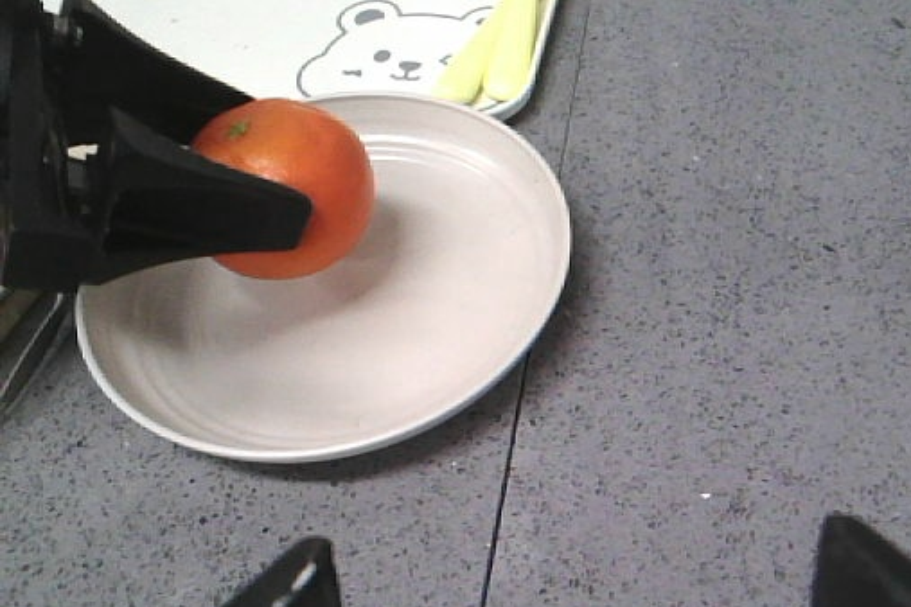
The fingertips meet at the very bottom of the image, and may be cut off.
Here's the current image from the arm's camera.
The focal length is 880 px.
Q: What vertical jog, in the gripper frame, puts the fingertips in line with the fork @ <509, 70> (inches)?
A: Up 1.8 inches
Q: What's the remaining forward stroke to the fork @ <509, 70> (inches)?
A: 14.7 inches
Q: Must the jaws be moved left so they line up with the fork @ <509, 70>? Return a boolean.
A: True
